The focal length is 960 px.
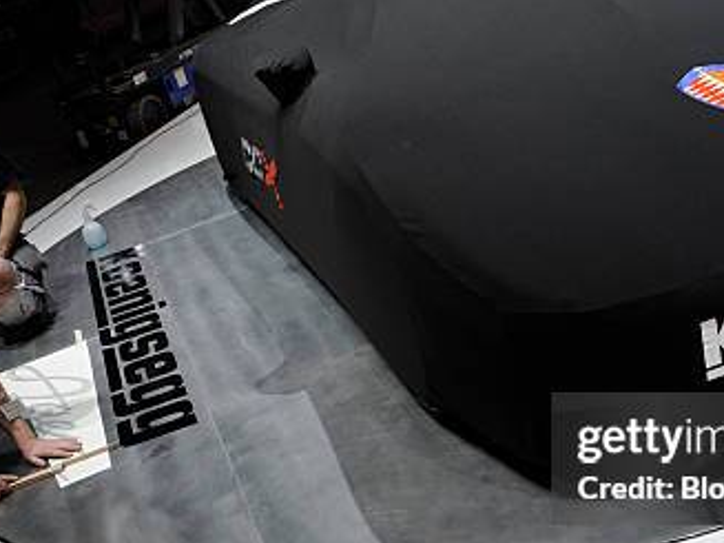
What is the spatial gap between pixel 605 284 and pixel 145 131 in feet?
14.9

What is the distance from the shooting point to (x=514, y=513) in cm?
204

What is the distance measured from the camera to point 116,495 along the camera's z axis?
2555 millimetres

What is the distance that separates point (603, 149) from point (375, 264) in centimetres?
61

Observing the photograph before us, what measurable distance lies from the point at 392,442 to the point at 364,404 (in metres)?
0.21

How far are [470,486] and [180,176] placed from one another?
3.18m

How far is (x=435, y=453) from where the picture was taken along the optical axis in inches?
90.3

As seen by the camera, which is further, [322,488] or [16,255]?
[16,255]

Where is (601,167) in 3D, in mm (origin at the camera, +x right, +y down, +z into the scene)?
(505, -219, 1997)

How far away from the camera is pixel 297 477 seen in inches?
93.8

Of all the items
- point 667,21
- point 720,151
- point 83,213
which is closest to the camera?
point 720,151

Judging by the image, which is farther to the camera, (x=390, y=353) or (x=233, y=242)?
(x=233, y=242)

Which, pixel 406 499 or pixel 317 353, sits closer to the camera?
pixel 406 499

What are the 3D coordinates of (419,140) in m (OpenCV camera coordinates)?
(0.13, -0.30, 2.23)

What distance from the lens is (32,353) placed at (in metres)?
3.51

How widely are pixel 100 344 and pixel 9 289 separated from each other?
35.6 inches

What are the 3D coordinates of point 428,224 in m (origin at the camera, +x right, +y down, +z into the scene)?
(0.14, -0.10, 2.03)

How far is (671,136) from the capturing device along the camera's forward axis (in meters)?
2.03

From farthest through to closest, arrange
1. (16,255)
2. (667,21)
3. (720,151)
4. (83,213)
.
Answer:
(83,213) > (16,255) > (667,21) > (720,151)

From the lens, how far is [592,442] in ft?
6.45

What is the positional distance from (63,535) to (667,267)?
165 centimetres

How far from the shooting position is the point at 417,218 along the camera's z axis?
81.1 inches

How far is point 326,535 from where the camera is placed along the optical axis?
2.16 meters
